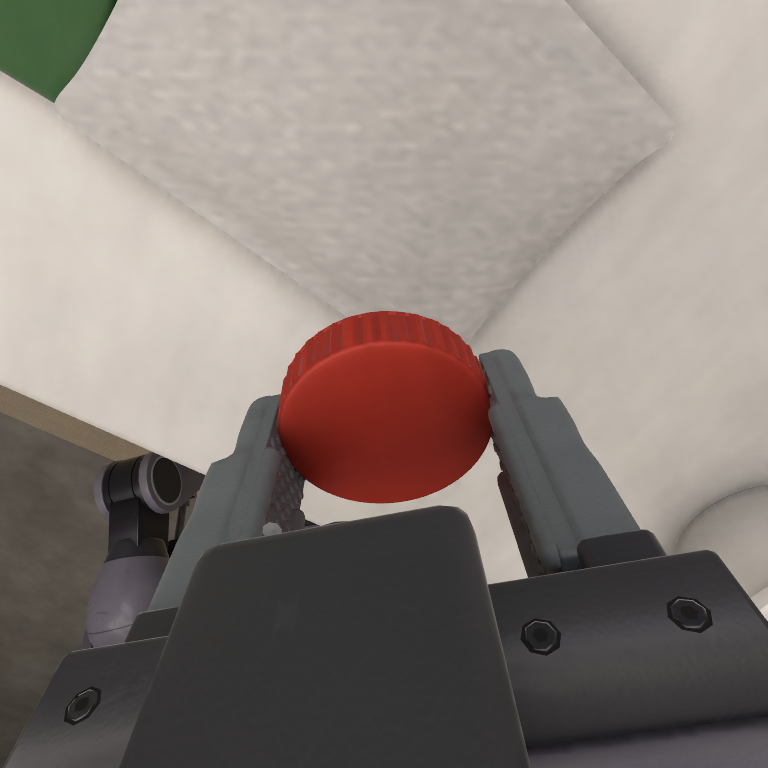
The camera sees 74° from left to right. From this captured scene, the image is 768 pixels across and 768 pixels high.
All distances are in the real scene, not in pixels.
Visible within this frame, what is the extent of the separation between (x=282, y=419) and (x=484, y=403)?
5.5 cm

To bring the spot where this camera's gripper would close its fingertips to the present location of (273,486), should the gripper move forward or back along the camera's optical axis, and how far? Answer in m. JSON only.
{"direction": "back", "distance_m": 0.036}

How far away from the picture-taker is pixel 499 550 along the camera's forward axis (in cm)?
37.0

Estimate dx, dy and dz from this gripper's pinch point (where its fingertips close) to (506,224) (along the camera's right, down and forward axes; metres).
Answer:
(0.054, -0.081, 0.072)

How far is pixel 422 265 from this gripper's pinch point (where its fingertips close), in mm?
105

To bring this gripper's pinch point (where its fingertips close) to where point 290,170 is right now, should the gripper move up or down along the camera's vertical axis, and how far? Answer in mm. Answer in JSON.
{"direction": "up", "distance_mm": 99}

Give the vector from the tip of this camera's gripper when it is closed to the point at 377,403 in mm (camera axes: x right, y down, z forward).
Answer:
(-3, -3, -23)

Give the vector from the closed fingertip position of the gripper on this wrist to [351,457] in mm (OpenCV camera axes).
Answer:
(-11, 13, -12)

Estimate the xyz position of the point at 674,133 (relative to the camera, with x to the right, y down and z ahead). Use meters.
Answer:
(0.128, -0.110, 0.223)

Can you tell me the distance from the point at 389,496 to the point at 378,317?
5.8 centimetres

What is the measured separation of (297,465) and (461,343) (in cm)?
5.8

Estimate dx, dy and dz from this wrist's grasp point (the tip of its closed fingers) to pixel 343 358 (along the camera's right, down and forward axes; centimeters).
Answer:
(-1.1, -1.5, -3.3)

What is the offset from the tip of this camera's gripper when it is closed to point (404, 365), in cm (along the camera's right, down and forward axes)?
(0.4, -1.3, -3.0)

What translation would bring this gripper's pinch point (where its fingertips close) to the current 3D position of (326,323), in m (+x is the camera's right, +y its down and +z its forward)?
(-0.033, -0.042, 0.122)

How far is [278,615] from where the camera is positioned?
0.047 m

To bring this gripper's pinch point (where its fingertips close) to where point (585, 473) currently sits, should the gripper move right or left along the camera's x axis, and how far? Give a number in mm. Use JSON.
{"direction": "right", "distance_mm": 37}

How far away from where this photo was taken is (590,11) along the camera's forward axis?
0.698 feet

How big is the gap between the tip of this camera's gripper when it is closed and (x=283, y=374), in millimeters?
151

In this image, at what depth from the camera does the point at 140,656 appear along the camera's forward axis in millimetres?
72

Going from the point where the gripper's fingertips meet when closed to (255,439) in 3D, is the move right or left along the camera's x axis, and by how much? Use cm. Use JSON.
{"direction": "left", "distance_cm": 3.5}
